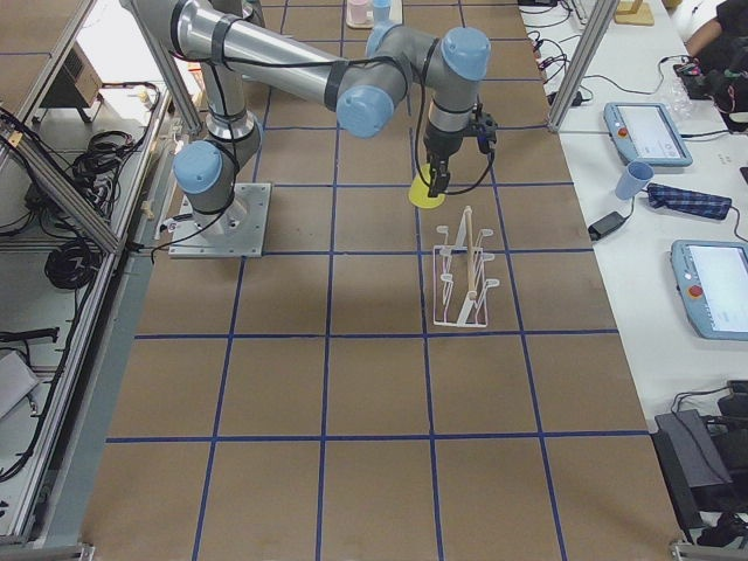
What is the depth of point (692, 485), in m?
0.895
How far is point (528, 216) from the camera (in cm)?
123.1
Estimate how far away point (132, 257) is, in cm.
213.1
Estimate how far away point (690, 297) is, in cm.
115.1
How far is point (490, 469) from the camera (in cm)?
91.2
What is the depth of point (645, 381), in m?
1.078
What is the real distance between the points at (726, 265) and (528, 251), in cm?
56.3
